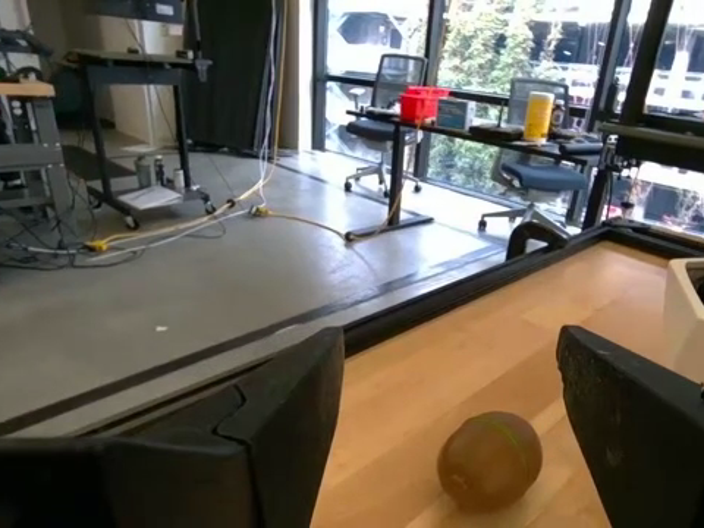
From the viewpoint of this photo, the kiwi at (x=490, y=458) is 26.2 centimetres away.
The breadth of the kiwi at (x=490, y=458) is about 6.4 centimetres.
